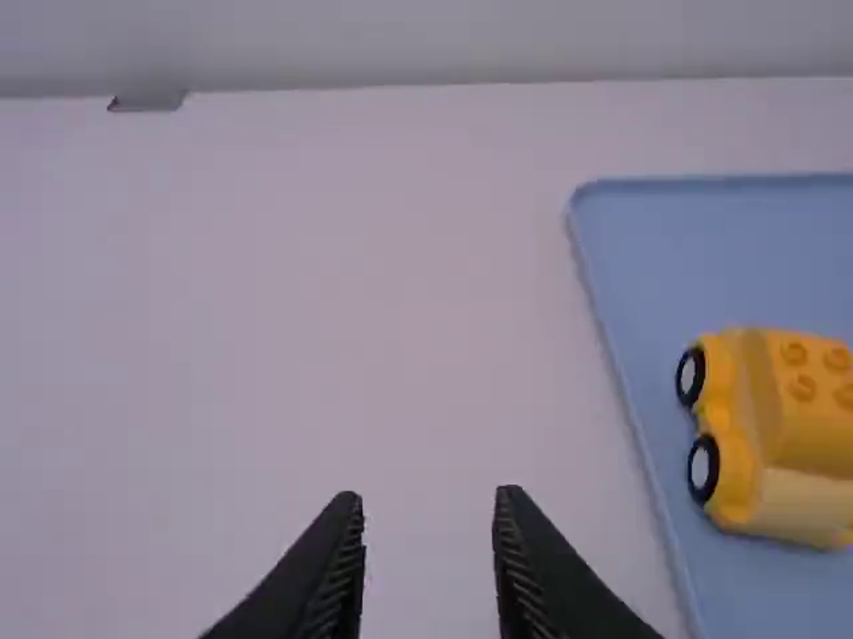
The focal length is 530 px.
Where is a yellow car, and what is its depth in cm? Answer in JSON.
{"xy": [787, 433], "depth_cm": 19.6}
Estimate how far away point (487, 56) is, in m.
0.488
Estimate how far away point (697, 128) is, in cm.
43.1
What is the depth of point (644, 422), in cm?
26.0
